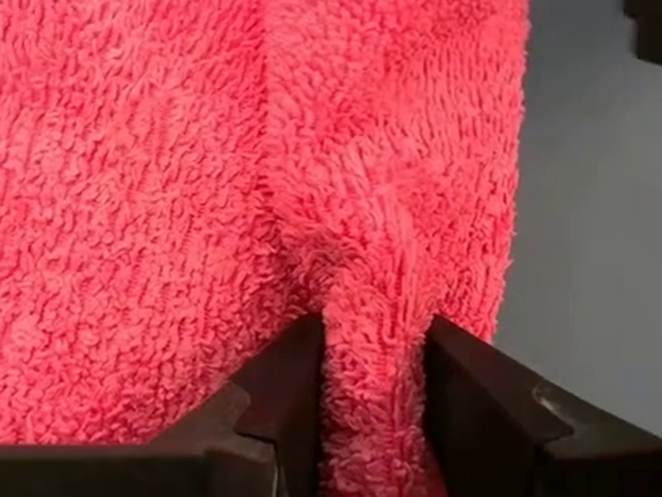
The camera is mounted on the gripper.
Query: What distance separates the towel at (92, 181) from point (186, 138) in cm? No need to be exact. Answer in JSON.
Result: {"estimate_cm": 2}
Query: distance from camera to the towel at (92, 181) in cm? No need to be exact. Answer in JSON.
Result: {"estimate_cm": 10}
Query: Next: depth of point (521, 31) minus depth of point (149, 391). [cm] No need to be exact. Answer in JSON.
Result: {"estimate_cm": 2}
Query: Now find how far point (593, 387) is from point (521, 31). [cm] No need to be exact. Answer in JSON.
Result: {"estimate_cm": 9}
Query: Looking at this photo, what's the depth of point (593, 387) in cm? No need to be exact. Answer in JSON.
Result: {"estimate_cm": 12}
Query: Compute the depth of point (236, 162) in camera coordinates. [cm] No need to be exact. Answer in JSON.
Result: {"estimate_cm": 11}
Query: Depth of point (343, 80) from the viewer in cm? No need to be exact. Answer in JSON.
Result: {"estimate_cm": 11}
Query: Report the point-to-point distance between point (149, 391) and point (236, 162). [cm] No need to be exact. Answer in JSON.
Result: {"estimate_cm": 5}
